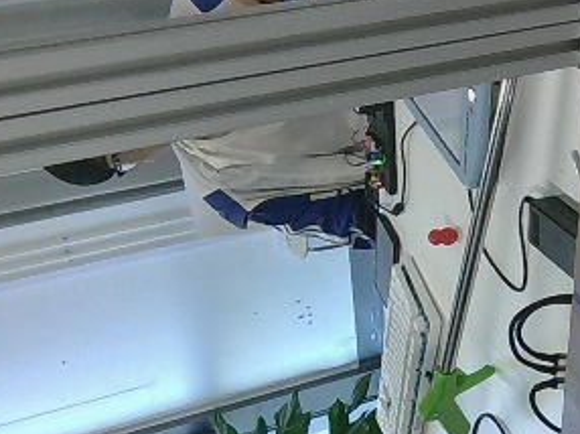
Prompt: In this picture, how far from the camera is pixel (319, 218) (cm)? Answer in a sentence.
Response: The z-distance from the camera to pixel (319, 218) is 178.9 centimetres.

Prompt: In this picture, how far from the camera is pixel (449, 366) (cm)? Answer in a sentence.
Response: The z-distance from the camera to pixel (449, 366) is 105.1 centimetres.

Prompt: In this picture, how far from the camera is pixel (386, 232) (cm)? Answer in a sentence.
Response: The z-distance from the camera to pixel (386, 232) is 142.2 centimetres.

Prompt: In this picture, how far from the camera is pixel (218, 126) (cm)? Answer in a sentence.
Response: The z-distance from the camera to pixel (218, 126) is 55.3 centimetres.

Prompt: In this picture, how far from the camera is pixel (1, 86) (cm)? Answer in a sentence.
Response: The z-distance from the camera to pixel (1, 86) is 51.6 centimetres.

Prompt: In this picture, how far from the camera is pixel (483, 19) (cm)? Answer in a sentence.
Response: The z-distance from the camera to pixel (483, 19) is 57.2 centimetres.

